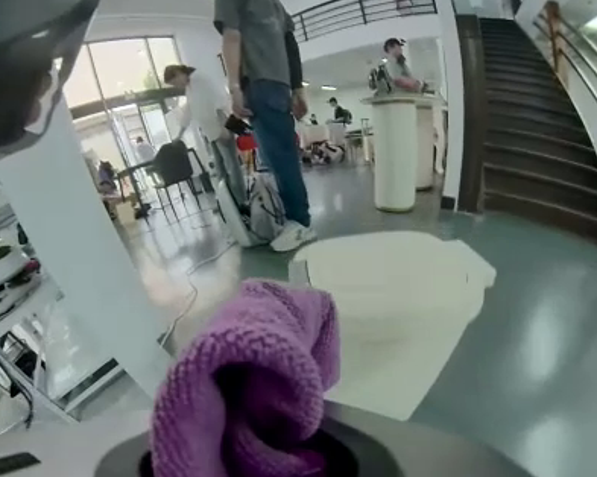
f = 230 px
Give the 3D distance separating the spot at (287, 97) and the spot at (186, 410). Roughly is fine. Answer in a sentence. As the crow flies, the spot at (287, 97) to the spot at (186, 410) is 1370 mm.
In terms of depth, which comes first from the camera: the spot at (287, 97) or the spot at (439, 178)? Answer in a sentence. Weighing the spot at (287, 97) against the spot at (439, 178) for camera distance, the nearer is the spot at (287, 97).
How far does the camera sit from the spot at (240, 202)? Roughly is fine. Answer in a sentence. Seen from the camera, the spot at (240, 202) lies at a depth of 1446 mm.
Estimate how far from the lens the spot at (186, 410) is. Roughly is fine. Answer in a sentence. From the lens, the spot at (186, 410) is about 50 mm away.
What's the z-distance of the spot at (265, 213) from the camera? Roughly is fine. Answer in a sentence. From the lens, the spot at (265, 213) is about 1362 mm away.
